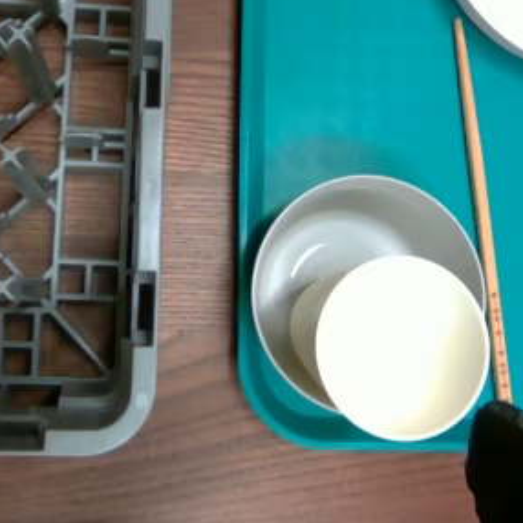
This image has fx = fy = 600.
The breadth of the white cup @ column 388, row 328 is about 7.4 centimeters.
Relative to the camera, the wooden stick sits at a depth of 36.4 centimeters.
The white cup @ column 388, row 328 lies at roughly 25.0 centimeters from the camera.
